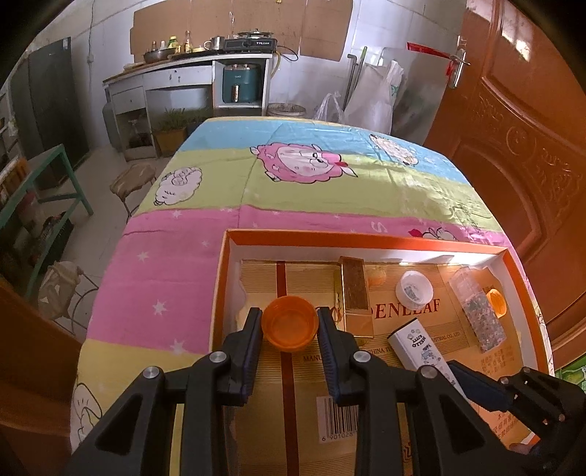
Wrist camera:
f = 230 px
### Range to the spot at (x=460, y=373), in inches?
3.8 in.

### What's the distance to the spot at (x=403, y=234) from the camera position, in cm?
20.4 cm.

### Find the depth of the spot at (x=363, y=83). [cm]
102.4 cm.

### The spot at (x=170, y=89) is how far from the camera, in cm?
111.7 cm.

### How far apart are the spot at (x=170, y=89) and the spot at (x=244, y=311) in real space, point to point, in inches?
70.8 in.

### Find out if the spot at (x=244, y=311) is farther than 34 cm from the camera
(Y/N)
N.

